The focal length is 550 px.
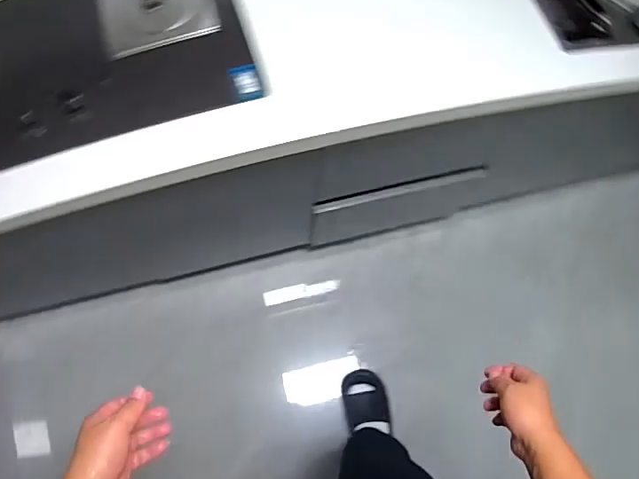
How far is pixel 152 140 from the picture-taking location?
86.5 cm

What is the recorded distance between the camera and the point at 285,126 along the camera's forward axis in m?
0.912

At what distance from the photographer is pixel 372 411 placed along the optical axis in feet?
4.708

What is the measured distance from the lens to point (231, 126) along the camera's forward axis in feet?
2.938

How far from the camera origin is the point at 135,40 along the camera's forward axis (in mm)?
899

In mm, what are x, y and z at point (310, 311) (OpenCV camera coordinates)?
(-24, 204, 1538)

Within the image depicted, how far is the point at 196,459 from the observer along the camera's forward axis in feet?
4.706

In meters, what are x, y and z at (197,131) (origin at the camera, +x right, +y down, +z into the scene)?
(-0.198, -0.183, 0.883)

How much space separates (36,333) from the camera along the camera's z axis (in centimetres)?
150.9

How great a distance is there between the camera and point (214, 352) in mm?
1482

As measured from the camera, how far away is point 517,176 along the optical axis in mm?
1527
